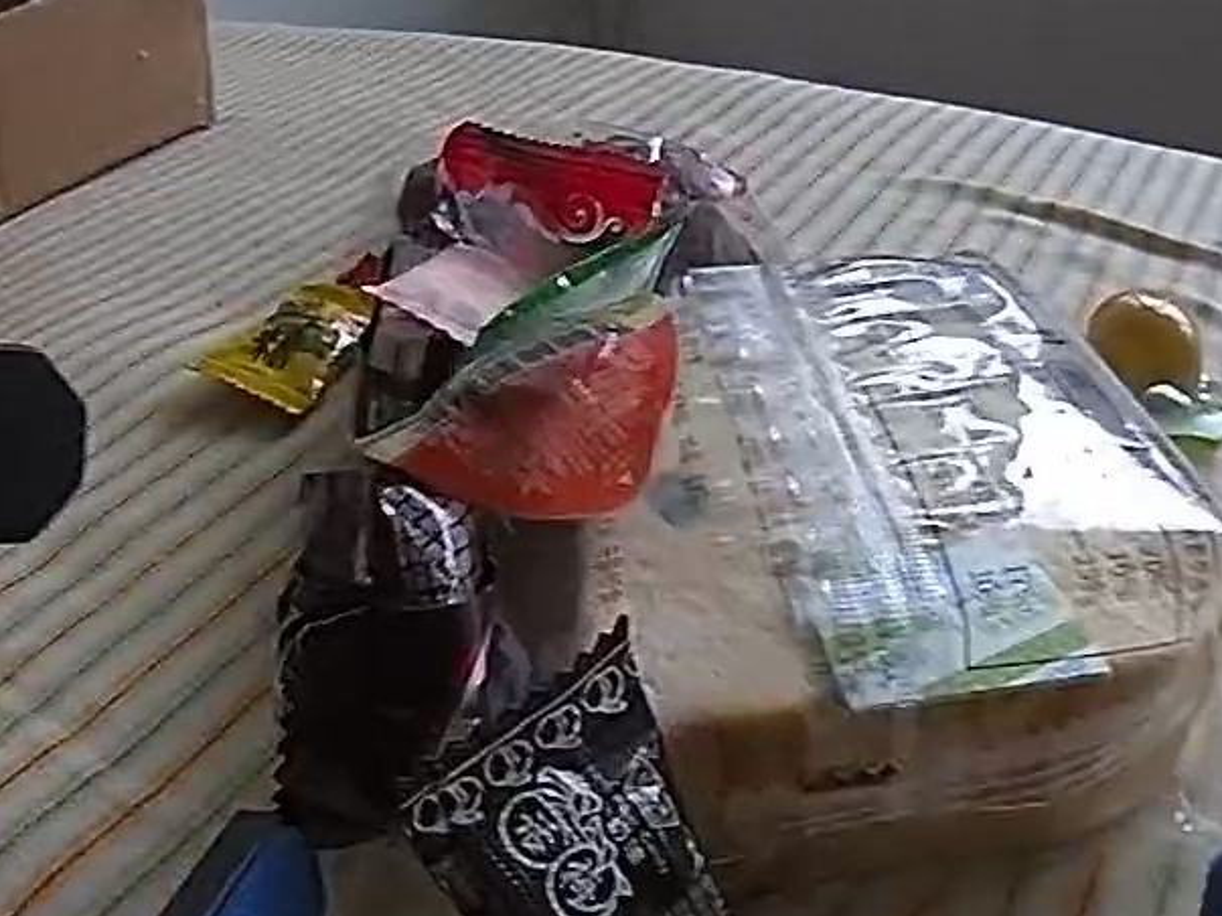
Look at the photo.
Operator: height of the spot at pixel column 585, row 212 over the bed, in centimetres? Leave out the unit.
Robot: 4.0
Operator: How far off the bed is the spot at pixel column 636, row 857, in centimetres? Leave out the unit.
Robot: 2.6
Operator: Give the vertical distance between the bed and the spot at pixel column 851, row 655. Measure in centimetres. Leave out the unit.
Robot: 3.0
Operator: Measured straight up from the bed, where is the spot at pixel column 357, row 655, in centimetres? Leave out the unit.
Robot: 4.2
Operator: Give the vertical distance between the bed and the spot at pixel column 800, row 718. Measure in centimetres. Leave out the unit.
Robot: 2.8
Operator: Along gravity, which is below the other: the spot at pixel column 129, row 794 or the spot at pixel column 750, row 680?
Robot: spot at pixel column 129, row 794
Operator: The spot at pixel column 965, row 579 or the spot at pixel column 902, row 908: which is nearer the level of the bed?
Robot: spot at pixel column 902, row 908
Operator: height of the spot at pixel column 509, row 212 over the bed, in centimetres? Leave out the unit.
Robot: 3.6
